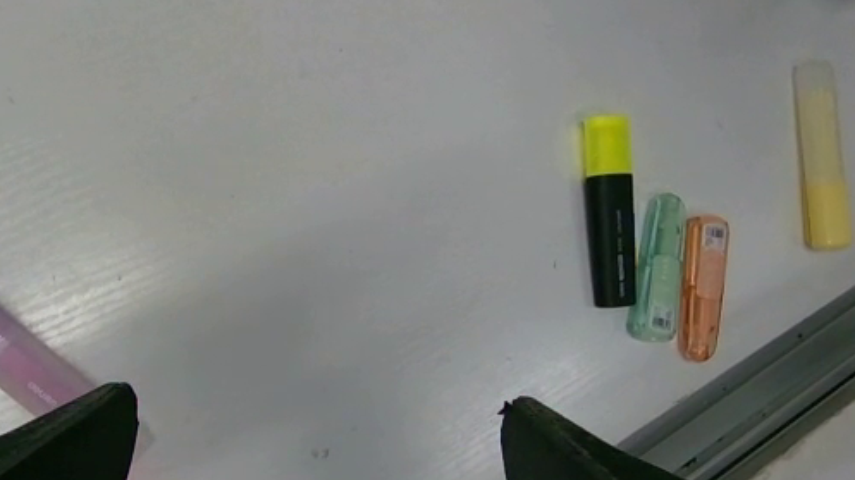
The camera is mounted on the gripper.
The side-to-side move that centers the gripper on the orange marker near <707, 229> is 21.5cm right.
The side-to-side move that centers the gripper on the yellow marker near <826, 198> is 30.3cm right.
Counting only the direction the gripper points, the orange marker near <707, 229> is ahead of the jaw tips by 21.1cm.
In the gripper's forward direction, the gap from the tips to the yellow marker near <826, 198> measures 24.6cm.
